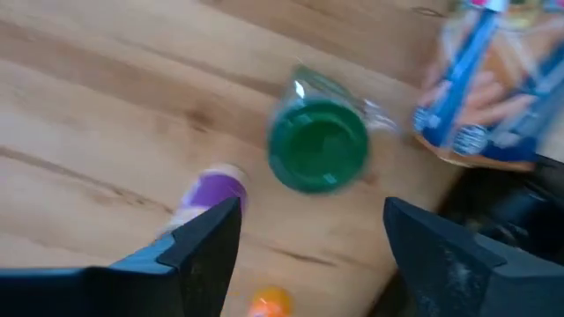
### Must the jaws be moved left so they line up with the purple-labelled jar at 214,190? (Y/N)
Y.

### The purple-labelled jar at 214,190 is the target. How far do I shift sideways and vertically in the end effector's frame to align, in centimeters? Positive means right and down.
(-6.2, 3.6)

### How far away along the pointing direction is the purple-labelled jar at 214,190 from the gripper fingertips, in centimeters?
8.6

